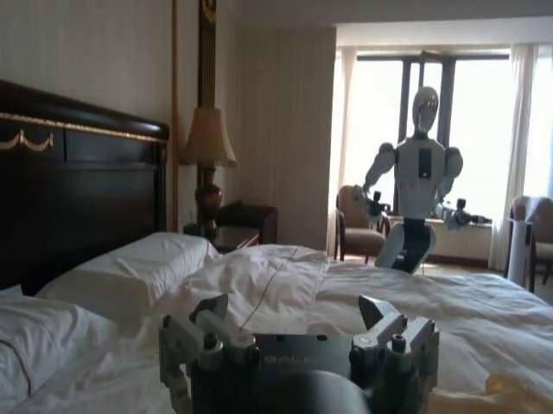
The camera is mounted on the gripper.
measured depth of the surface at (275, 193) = 3535 mm
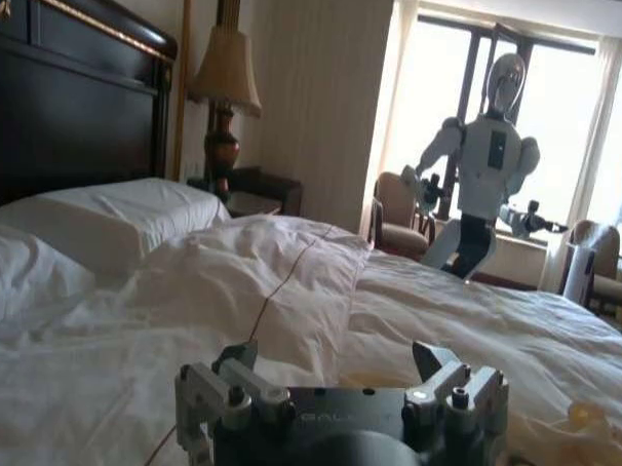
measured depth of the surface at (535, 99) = 4096 mm
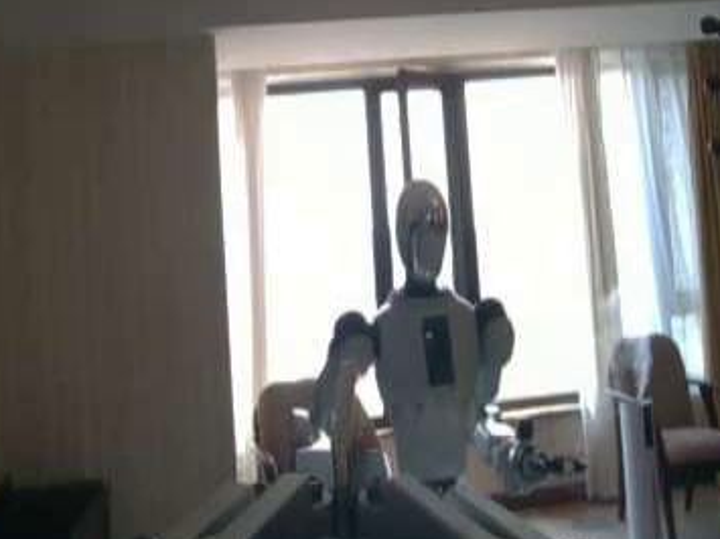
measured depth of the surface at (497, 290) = 4764 mm
